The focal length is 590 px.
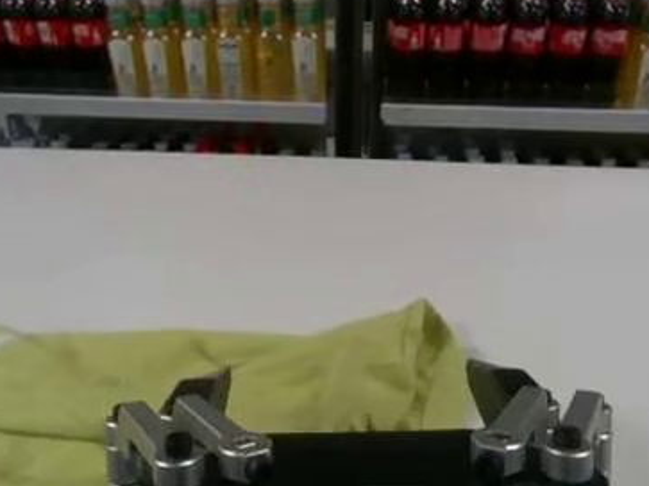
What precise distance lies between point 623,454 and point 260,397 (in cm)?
18.4

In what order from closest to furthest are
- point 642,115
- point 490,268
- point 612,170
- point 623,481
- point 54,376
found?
point 623,481
point 54,376
point 490,268
point 612,170
point 642,115

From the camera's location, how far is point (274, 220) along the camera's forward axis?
0.508 m

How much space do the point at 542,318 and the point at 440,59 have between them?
805 millimetres

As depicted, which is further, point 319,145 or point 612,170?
point 319,145

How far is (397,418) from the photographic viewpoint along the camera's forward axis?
11.79 inches

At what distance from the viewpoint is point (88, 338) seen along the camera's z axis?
357 mm

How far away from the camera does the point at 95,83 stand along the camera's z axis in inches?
46.77

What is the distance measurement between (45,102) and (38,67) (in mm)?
74

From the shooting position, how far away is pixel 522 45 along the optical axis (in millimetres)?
1041

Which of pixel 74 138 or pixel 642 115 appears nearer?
pixel 642 115

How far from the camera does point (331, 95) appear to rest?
1.024 meters

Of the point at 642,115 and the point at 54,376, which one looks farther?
the point at 642,115

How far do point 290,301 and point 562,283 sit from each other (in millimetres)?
194

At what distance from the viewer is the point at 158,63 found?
114.6 centimetres

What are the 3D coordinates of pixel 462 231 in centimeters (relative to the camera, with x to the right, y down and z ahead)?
(11.5, -1.0, 48.8)

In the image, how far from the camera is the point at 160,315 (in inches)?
15.10

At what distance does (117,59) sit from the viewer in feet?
3.782

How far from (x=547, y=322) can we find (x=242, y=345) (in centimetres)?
19.4

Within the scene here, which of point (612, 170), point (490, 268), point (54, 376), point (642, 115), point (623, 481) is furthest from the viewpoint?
point (642, 115)

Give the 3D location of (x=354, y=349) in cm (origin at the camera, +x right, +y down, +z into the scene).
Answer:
(1.8, 6.3, 34.6)

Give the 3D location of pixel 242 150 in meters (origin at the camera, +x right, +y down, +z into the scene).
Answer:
(-0.173, -0.194, 1.246)

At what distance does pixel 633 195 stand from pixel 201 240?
405mm
